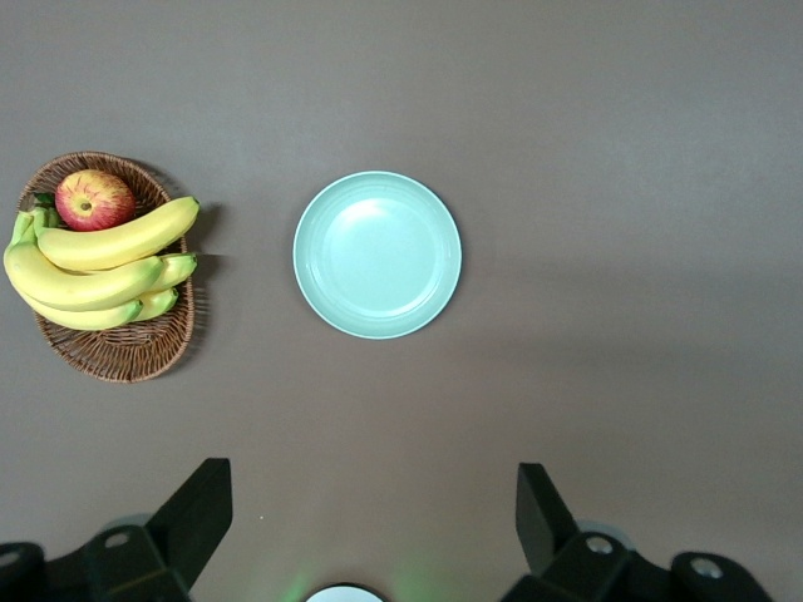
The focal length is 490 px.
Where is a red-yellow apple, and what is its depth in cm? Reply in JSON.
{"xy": [93, 200], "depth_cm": 52.2}
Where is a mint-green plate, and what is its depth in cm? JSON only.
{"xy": [378, 256], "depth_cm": 59.1}
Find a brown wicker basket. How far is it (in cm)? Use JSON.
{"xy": [134, 351], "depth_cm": 62.3}
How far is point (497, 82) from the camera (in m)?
0.549
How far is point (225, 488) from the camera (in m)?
0.145
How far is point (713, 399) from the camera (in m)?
0.620
